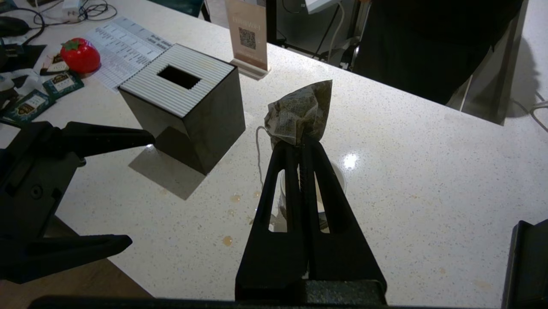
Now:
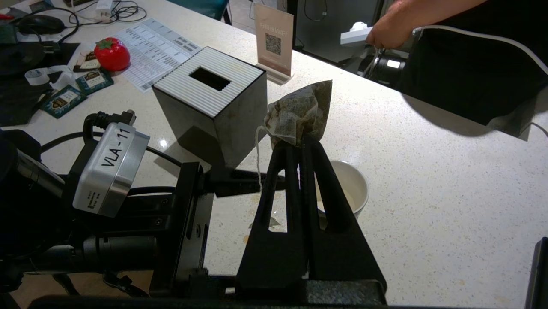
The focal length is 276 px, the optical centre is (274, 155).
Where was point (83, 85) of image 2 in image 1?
[50, 89]
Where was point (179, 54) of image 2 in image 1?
[152, 52]
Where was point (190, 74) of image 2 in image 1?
[158, 73]
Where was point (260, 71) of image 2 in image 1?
[231, 67]
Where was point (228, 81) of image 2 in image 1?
[198, 79]
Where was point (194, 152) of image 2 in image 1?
[170, 154]
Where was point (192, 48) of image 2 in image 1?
[165, 46]
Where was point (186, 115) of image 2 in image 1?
[155, 116]
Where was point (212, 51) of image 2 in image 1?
[181, 48]
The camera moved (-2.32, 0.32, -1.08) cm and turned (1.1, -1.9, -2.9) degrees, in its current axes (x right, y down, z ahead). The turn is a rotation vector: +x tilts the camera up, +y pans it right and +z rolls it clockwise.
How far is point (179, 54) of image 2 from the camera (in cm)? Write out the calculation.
Same point in image 1: (152, 52)
Lens distortion: small
Corrected for the turn = (152, 52) rotated by (-1.1, 1.9, 2.9) degrees = (169, 54)
Disparity in x = 169 - 179 = -10 px
Pixels from centre = 169 - 274 = -105 px
Depth = (focal length * move right - pixels from centre * move ahead) / disparity = (276 * (-2.32) - (-105) * (-1.08)) / (-10) = (-640.32 - 113.4) / (-10) = -753.72 / (-10) = 75.4 cm
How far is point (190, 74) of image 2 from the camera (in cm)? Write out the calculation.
Same point in image 1: (158, 73)
Lens distortion: small
Corrected for the turn = (158, 73) rotated by (-1.1, 1.9, 2.9) degrees = (173, 74)
Disparity in x = 173 - 190 = -17 px
Pixels from centre = 173 - 274 = -101 px
Depth = (focal length * move right - pixels from centre * move ahead) / disparity = (276 * (-2.32) - (-101) * (-1.08)) / (-17) = (-640.32 - 109.08) / (-17) = -749.4 / (-17) = 44.1 cm
